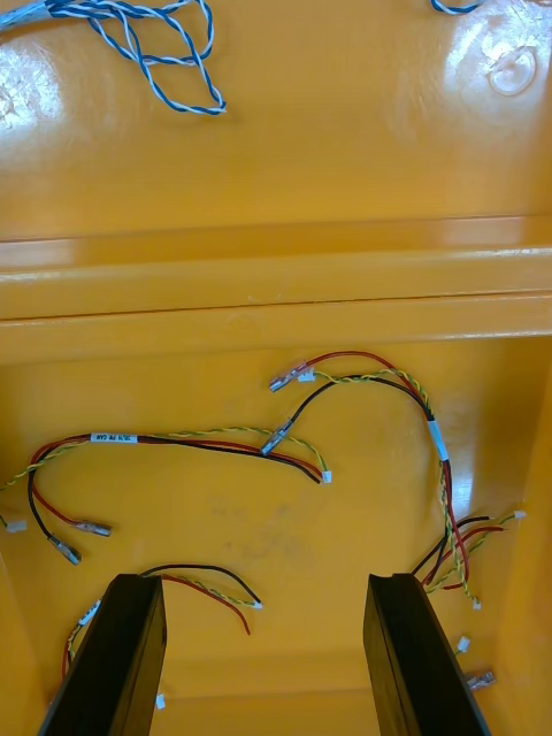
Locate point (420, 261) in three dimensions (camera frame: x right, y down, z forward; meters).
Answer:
(0.048, -0.033, 0.142)

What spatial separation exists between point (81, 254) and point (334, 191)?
106mm

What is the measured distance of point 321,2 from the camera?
168 mm

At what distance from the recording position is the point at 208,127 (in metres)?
0.18

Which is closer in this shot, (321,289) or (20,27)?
(321,289)

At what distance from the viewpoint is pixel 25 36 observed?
0.17 m

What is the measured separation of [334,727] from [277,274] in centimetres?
31.0

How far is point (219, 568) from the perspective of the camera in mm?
264

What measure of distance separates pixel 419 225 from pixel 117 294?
5.02 inches

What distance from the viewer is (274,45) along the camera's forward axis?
0.17 meters

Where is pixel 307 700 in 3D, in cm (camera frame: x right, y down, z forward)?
(2.8, 22.7, 30.5)

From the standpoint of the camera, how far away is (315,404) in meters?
0.23

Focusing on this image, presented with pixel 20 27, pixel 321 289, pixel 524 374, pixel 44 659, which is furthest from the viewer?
pixel 44 659

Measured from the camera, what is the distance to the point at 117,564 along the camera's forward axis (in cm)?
26.1

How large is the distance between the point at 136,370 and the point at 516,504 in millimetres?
221

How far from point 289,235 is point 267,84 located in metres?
0.06

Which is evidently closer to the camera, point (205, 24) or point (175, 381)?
point (205, 24)

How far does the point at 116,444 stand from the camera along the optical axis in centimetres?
23.3

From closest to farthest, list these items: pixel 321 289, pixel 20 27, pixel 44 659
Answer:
pixel 321 289, pixel 20 27, pixel 44 659

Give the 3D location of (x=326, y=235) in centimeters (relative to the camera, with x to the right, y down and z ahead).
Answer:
(2.4, -5.3, 18.0)

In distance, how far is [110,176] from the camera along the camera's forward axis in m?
0.19

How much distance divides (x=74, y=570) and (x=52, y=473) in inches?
2.66

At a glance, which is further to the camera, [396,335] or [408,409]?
[408,409]
